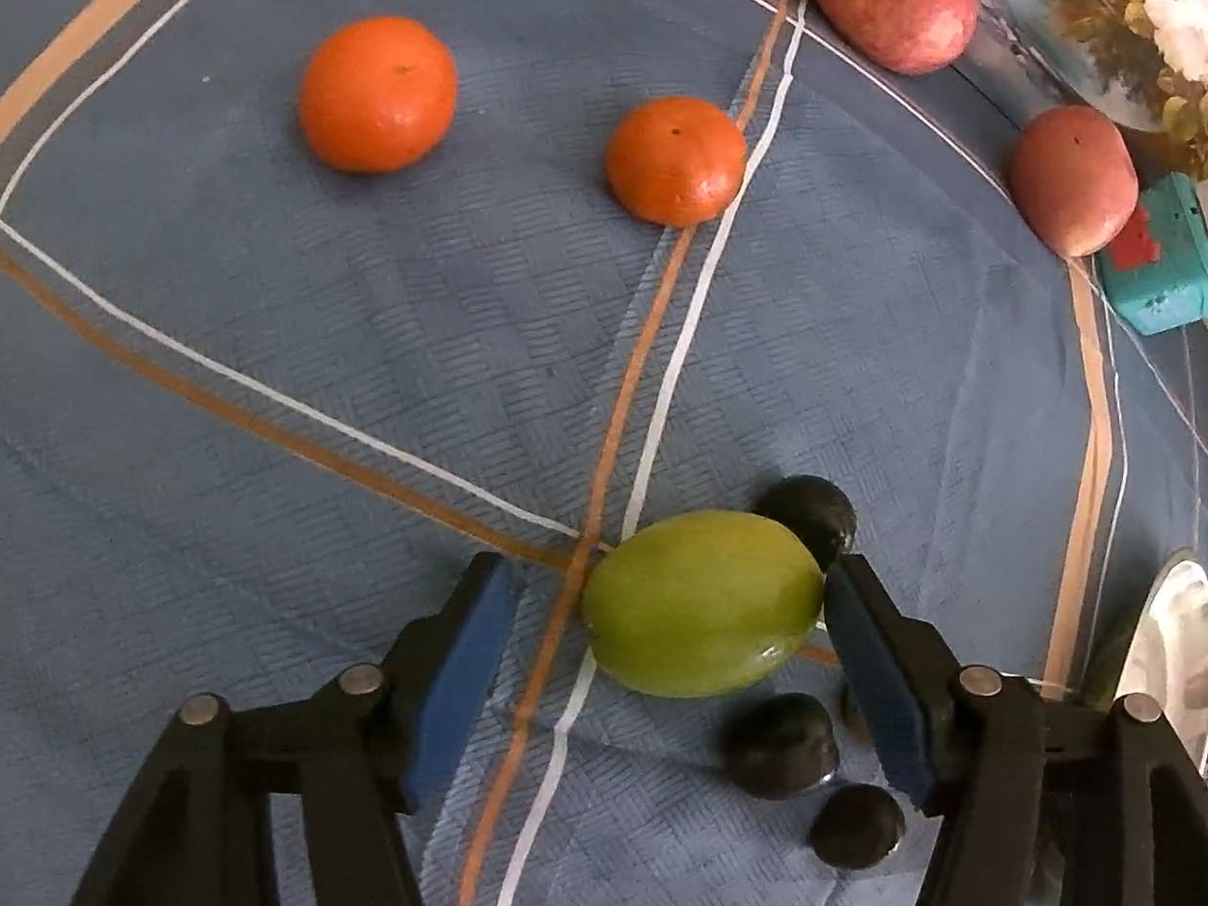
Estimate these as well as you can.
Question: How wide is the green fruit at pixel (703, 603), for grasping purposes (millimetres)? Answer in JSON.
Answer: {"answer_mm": 47}

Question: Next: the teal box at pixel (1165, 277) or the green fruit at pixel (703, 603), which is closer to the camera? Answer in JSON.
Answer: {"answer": "green fruit"}

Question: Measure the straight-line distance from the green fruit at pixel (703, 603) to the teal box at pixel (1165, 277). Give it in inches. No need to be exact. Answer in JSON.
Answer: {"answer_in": 14}

